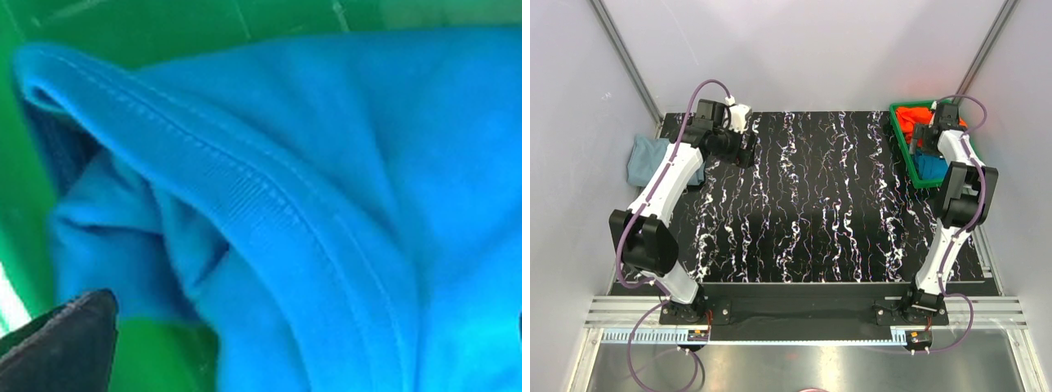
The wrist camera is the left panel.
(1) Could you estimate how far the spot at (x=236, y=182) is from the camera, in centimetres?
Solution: The spot at (x=236, y=182) sits about 14.9 centimetres away.
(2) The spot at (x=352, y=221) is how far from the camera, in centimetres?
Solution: It's roughly 15.1 centimetres from the lens.
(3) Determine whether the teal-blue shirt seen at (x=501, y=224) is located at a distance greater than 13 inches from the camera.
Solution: no
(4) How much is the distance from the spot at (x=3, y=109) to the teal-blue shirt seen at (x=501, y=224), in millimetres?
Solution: Approximately 117 millimetres.
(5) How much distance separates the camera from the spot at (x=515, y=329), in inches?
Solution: Its depth is about 6.6 inches.
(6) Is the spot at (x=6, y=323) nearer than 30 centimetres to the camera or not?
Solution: yes
